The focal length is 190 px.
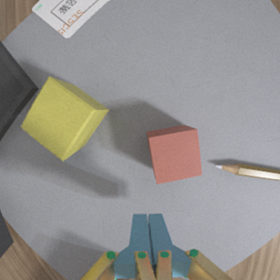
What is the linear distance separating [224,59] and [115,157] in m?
0.115

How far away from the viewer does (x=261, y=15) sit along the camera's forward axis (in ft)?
0.396

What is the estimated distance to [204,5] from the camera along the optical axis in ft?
0.395

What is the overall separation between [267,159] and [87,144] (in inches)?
6.14

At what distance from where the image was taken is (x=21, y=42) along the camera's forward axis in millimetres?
122

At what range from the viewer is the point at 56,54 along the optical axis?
0.412 feet

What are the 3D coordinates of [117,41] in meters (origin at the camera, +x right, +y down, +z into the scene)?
(-0.017, -0.073, 0.125)

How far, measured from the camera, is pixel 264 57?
0.128m

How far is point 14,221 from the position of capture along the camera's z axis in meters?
0.149

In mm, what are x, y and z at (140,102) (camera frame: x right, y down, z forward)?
(0, -27, 133)

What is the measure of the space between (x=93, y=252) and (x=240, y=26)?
0.246 meters

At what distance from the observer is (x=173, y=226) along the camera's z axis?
0.151 metres

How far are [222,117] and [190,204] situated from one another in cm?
7.7

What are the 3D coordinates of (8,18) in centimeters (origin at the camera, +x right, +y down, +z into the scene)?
(-12.1, -11.3, 11.7)

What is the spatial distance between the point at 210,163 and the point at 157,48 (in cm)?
9.8

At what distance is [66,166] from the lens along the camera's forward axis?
140 mm

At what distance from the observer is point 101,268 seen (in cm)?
7.0
